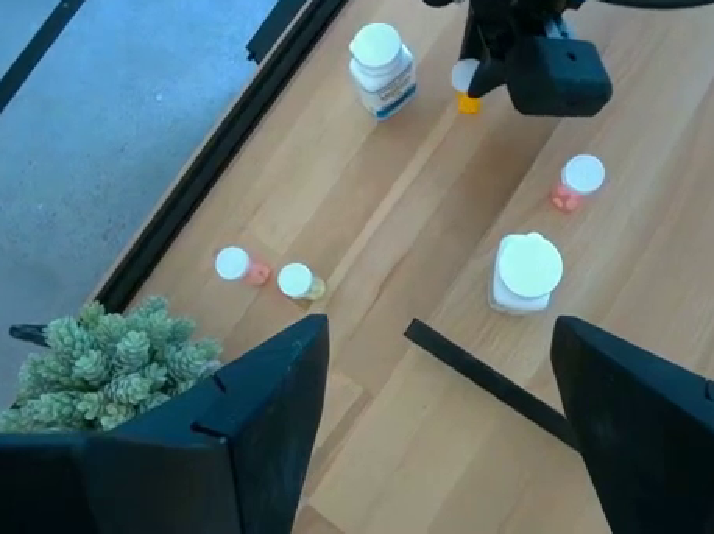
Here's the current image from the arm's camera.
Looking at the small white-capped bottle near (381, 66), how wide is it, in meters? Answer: Close to 0.051 m.
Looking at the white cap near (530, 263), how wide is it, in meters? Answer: Close to 0.039 m.
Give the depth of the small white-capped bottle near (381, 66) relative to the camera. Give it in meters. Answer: It's 0.403 m away.
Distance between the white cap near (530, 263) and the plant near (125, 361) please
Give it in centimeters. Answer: Straight line: 27.3 cm.
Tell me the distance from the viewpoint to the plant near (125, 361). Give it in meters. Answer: The plant near (125, 361) sits about 0.334 m away.
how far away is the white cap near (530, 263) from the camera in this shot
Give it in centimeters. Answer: It's about 31.4 cm away.
